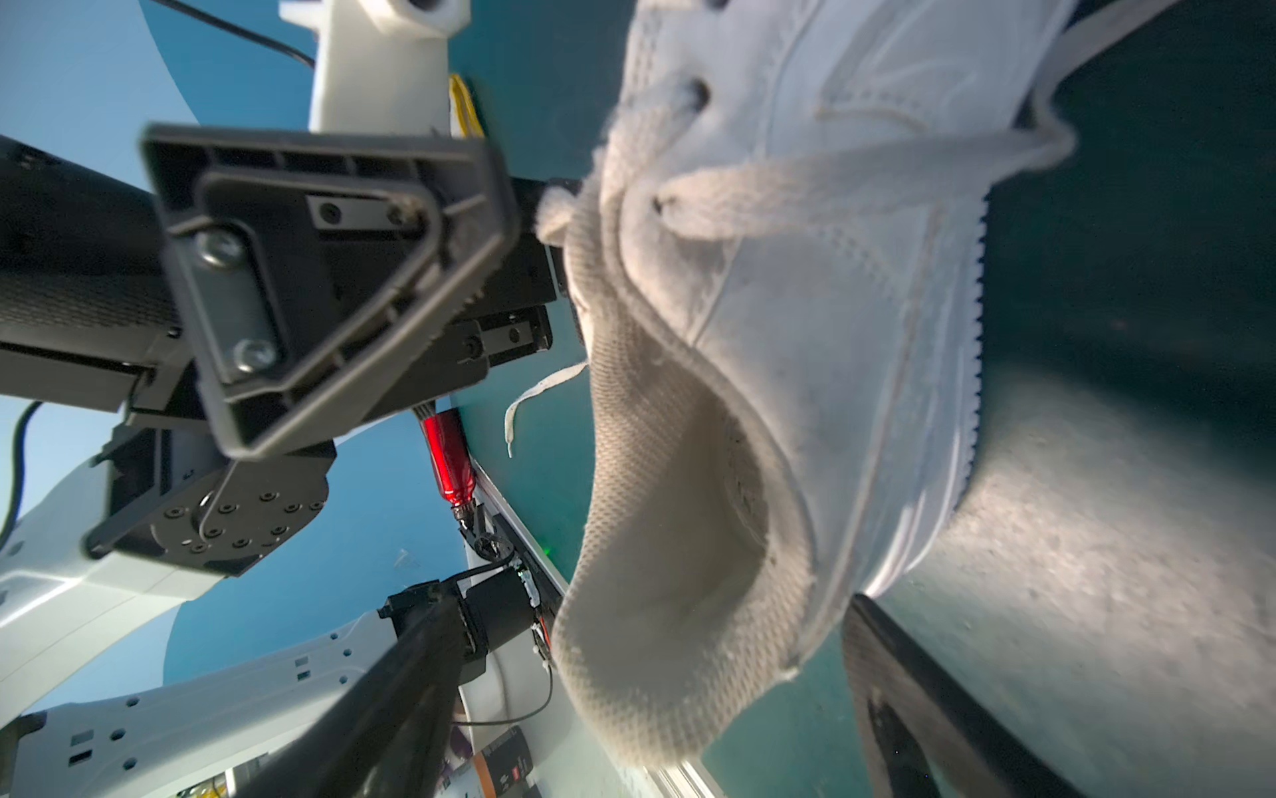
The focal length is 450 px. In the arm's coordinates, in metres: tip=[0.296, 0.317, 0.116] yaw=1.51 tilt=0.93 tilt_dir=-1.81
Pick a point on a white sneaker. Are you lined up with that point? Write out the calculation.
White sneaker: pixel (768, 231)
Going straight down, the gripper lands at: (699, 578)
Gap right in the image ~ 0.019 m
Gap up in the image ~ 0.074 m
Image right, in the arm's axes = (cos(yaw), sin(yaw)) = (cos(1.51), sin(1.51)) = (0.061, 0.998)
Image up, in the arm's axes = (-sin(yaw), cos(yaw)) = (-0.998, 0.061)
Move = gap right * image right + gap up * image up = 0.019 * (0.061, 0.998) + 0.074 * (-0.998, 0.061) = (-0.073, 0.023) m
Goal = tip + move = (0.296, 0.317) + (-0.073, 0.023) = (0.223, 0.340) m
Distance to move = sqrt((-0.073)**2 + 0.023**2) = 0.077 m
Lined up (within 0.02 m)? 0.077 >= 0.02, so no
